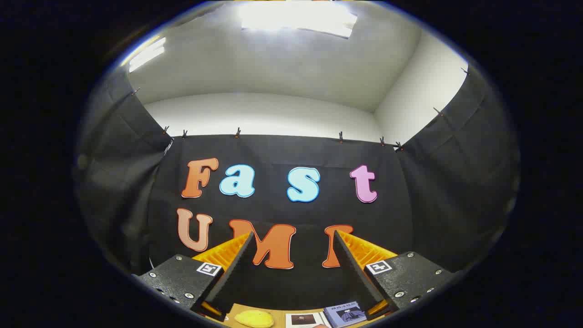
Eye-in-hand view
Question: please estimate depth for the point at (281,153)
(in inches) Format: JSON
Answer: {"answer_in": 45.5}

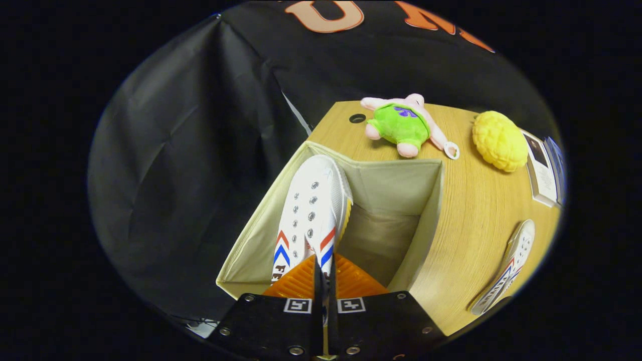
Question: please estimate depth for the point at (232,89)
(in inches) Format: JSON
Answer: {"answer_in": 21.1}

